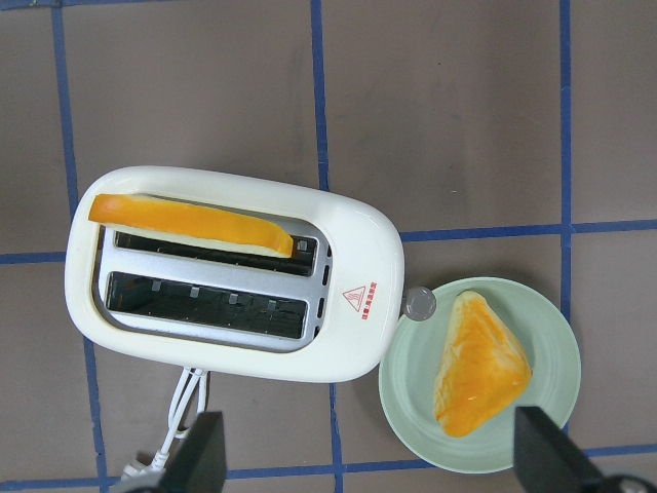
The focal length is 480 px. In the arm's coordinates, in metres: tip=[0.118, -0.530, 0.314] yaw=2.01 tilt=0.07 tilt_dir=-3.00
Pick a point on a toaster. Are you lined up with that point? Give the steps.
Toaster: at (236, 272)
Where the gripper would land: (345, 324)
Gap right in the image ~ -0.071 m
Gap up in the image ~ 0.035 m
Image right, in the arm's axes = (cos(yaw), sin(yaw)) = (cos(2.01), sin(2.01)) = (-0.425, 0.905)
Image up, in the arm's axes = (-sin(yaw), cos(yaw)) = (-0.905, -0.425)
Move = gap right * image right + gap up * image up = -0.071 * (-0.425, 0.905) + 0.035 * (-0.905, -0.425) = (-0.002, -0.079) m
New position = tip + move = (0.118, -0.530) + (-0.002, -0.079) = (0.116, -0.609) m
Distance to move = sqrt((-0.002)**2 + (-0.079)**2) = 0.079 m
Lined up (within 0.02 m)? 0.079 >= 0.02, so no
